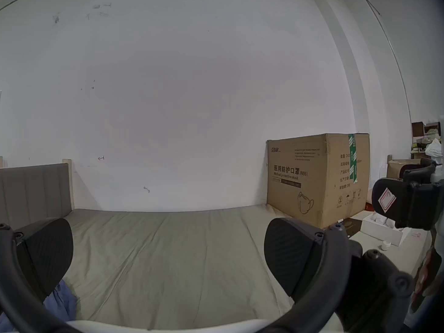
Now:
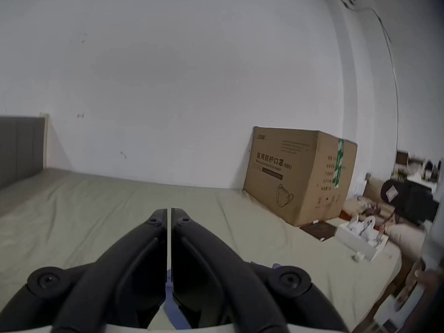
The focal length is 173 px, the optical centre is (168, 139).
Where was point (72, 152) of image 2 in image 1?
[97, 193]
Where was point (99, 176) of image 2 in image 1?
[126, 212]
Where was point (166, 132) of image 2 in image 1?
[183, 162]
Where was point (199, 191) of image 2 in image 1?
[224, 213]
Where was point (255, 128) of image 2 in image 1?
[268, 142]
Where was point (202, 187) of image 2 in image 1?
[226, 208]
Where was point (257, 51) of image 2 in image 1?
[255, 66]
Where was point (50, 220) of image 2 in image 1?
[86, 257]
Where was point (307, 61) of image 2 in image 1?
[305, 62]
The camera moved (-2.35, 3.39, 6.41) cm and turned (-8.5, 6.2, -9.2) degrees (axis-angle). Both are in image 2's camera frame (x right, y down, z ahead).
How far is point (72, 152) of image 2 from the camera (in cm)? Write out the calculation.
In image 1: (97, 193)
Lens distortion: too large to triangulate
Depth by eye ≈ 109.0 cm
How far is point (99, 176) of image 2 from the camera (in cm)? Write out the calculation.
In image 1: (126, 212)
Lens distortion: too large to triangulate
Depth by eye ≈ 110.0 cm
